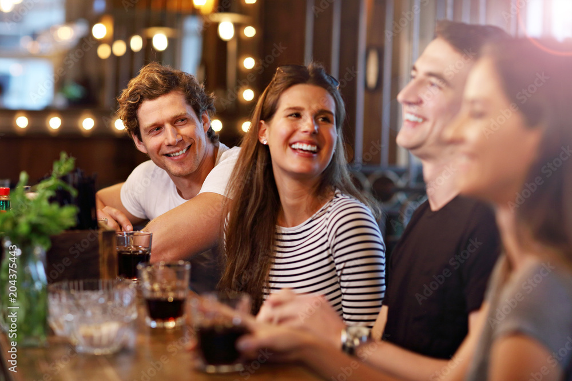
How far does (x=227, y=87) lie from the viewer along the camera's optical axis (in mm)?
5250

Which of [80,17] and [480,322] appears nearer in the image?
[480,322]

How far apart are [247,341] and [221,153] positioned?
1.53 m

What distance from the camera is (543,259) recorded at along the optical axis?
75 centimetres

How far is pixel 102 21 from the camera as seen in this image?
17.2 ft

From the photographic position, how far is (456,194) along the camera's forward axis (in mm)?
1104

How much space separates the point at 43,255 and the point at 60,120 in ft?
13.2

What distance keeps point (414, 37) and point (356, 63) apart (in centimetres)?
112

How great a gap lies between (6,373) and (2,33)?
5.02m

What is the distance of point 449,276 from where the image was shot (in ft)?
3.53

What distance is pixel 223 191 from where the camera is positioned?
2053 millimetres

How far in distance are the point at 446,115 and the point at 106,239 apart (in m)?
0.79

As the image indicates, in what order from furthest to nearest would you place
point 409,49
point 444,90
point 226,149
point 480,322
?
1. point 409,49
2. point 226,149
3. point 444,90
4. point 480,322

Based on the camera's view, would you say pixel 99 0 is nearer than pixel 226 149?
No

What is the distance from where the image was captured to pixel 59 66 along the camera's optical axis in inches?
208

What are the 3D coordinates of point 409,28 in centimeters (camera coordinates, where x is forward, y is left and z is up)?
(464, -97, 128)

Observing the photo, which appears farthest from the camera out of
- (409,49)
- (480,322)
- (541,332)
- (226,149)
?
(409,49)

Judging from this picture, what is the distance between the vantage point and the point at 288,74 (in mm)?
1731

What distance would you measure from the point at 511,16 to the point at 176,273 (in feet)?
10.1

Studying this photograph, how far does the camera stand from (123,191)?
8.27 feet

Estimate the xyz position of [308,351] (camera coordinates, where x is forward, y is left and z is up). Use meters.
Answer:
(0.92, -0.03, -0.25)

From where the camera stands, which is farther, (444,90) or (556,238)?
(444,90)

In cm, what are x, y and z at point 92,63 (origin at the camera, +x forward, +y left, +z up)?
(524, 171, 113)
